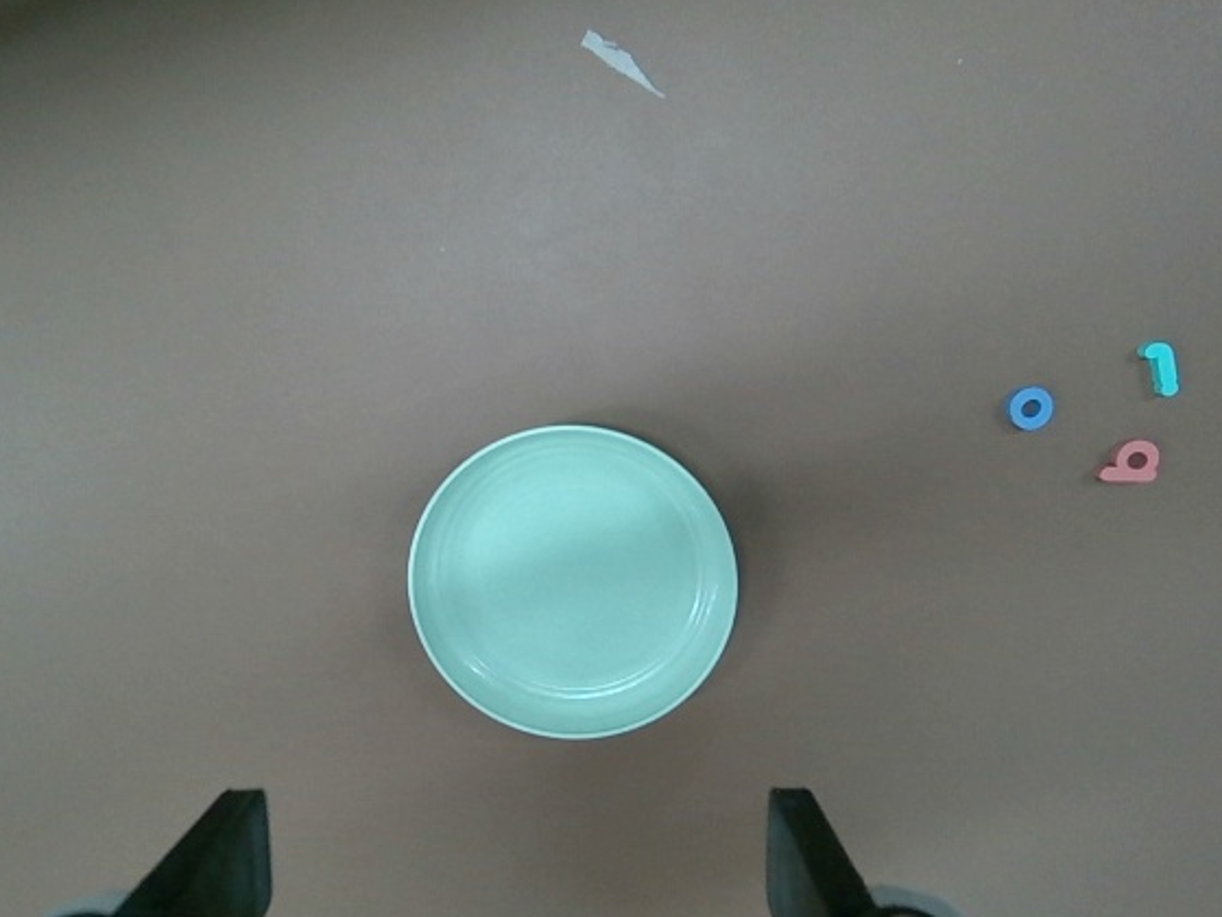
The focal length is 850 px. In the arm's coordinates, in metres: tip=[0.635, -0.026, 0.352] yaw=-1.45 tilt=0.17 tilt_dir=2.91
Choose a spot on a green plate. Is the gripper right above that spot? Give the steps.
Green plate: at (574, 564)
Where the gripper would land: (591, 448)
Error right in the image: about -0.011 m
Error up in the image: about -0.072 m
Image right, in the arm's axes = (cos(yaw), sin(yaw)) = (cos(-1.45), sin(-1.45)) = (0.121, -0.993)
Image up, in the arm's axes = (-sin(yaw), cos(yaw)) = (0.993, 0.121)
Move = error right * image right + error up * image up = -0.011 * (0.121, -0.993) + (-0.072) * (0.993, 0.121) = (-0.073, 0.002) m
Target = tip + move = (0.635, -0.026) + (-0.073, 0.002) = (0.562, -0.024) m
Length of the move = sqrt((-0.073)^2 + 0.002^2) = 0.073 m
Lined up (within 0.02 m)? 0.073 >= 0.02, so no
